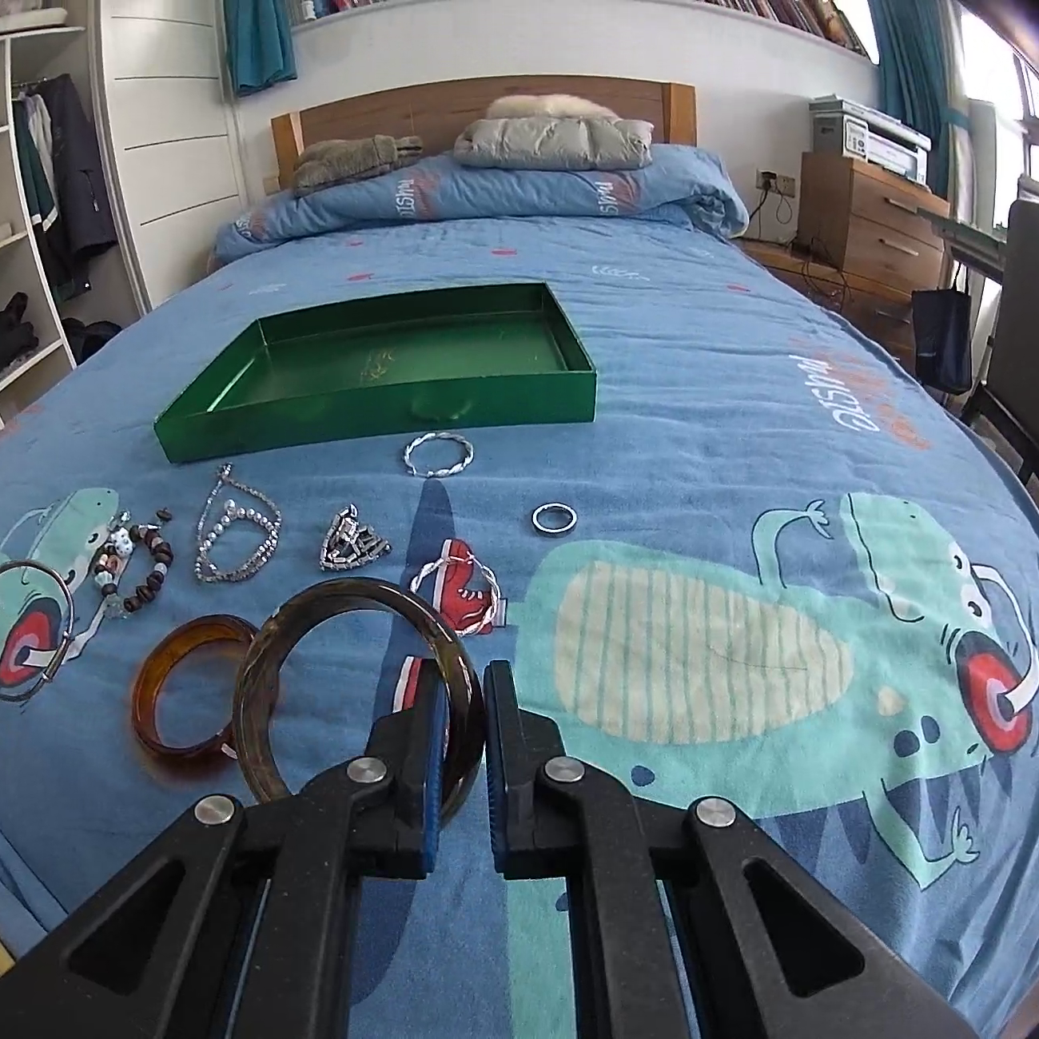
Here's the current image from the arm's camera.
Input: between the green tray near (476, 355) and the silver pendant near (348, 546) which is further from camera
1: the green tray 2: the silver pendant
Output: 1: the green tray
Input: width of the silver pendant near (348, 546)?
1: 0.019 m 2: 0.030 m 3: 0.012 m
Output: 2: 0.030 m
